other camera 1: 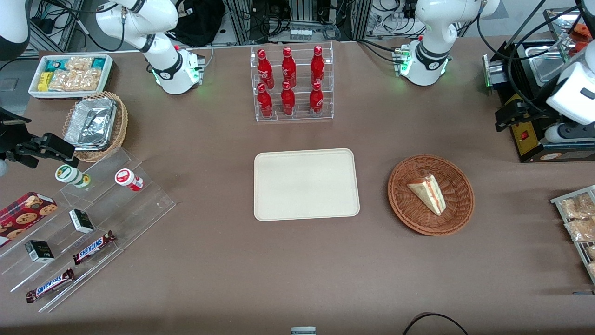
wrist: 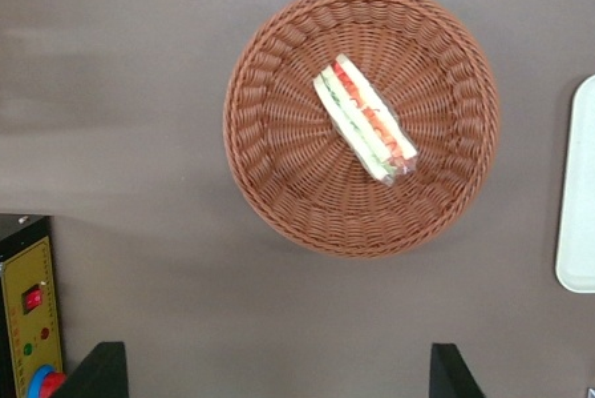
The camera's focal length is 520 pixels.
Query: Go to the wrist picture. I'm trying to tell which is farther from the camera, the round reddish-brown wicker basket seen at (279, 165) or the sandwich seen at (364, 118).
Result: round reddish-brown wicker basket
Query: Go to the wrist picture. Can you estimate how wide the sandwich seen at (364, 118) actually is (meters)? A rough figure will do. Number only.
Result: 0.05
